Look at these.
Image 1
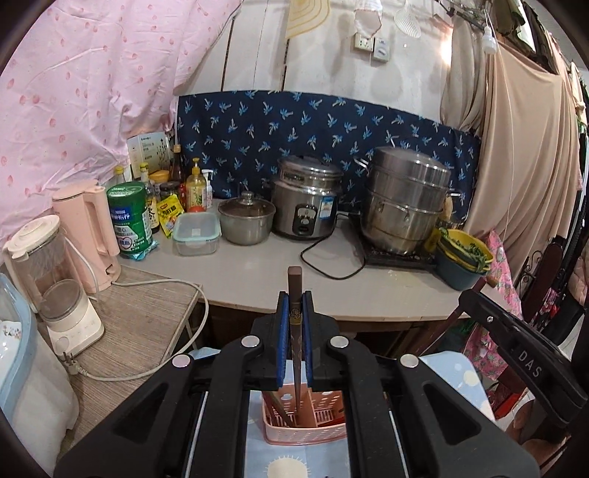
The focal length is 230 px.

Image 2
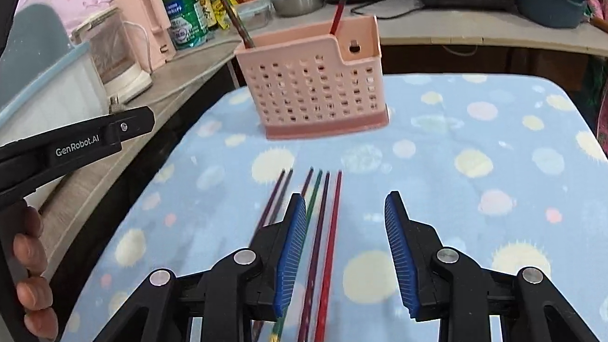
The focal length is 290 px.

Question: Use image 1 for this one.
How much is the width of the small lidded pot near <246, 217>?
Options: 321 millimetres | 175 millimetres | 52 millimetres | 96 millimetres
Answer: 175 millimetres

